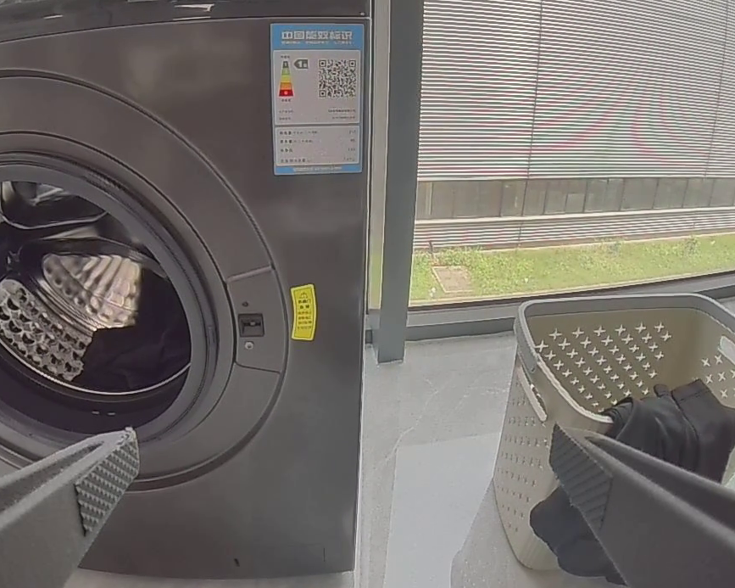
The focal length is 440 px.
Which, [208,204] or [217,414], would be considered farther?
[217,414]

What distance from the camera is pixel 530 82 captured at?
0.941 meters

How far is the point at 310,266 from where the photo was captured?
35.9cm

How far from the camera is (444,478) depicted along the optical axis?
0.798 metres

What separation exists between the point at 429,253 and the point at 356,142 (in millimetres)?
829

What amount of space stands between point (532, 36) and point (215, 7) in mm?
899

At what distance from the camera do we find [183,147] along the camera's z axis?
296 millimetres

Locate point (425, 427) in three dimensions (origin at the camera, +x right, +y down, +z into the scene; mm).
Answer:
(120, 276, 911)

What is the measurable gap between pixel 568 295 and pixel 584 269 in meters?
0.093

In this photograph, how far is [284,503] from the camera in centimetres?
50.8

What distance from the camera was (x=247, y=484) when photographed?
48.2cm

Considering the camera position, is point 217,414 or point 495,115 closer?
point 217,414

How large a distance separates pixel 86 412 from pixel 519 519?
0.611 m

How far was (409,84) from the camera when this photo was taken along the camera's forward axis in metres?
0.777

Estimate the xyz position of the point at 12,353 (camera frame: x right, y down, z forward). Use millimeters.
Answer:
(-427, 89, 444)

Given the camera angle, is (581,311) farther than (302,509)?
Yes

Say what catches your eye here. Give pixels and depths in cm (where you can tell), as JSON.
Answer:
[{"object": "basket", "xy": [608, 360], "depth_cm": 71.5}, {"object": "machine", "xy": [201, 243], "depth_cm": 34.3}, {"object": "drum", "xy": [70, 311]}]

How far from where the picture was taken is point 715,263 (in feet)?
4.508
